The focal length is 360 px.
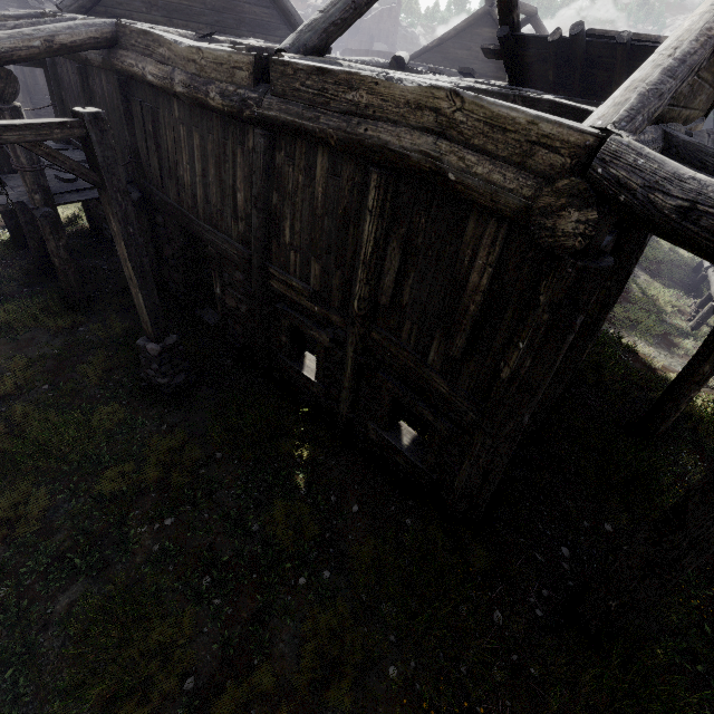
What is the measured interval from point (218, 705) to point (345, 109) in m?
6.83

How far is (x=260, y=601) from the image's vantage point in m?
4.71

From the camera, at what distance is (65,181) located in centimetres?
845

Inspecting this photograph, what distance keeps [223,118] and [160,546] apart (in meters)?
6.71

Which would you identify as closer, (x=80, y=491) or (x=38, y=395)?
(x=80, y=491)

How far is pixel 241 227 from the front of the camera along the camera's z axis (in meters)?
6.64

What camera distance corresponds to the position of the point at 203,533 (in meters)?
5.25

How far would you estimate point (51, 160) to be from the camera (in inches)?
172

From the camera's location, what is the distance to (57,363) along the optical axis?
304 inches

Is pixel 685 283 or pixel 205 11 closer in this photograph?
pixel 205 11

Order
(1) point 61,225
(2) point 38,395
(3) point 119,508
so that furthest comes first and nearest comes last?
(1) point 61,225, (2) point 38,395, (3) point 119,508

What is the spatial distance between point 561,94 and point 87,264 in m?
14.5

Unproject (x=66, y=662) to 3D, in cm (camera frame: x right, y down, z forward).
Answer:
(-332, 349, 408)

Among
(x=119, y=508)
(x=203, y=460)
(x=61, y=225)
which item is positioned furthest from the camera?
(x=61, y=225)

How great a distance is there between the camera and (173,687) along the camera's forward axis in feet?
12.5

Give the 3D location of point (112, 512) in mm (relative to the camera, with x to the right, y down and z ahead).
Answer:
(-3668, 2331, 5348)

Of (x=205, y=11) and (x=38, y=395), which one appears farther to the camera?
(x=205, y=11)

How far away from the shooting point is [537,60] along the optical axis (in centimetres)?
898

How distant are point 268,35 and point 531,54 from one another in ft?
32.4

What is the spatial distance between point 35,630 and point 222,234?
6526 mm

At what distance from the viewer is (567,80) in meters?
8.98

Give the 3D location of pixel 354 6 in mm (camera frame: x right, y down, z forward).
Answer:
(-42, -5263, 5355)

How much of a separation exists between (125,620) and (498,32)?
13.1 meters
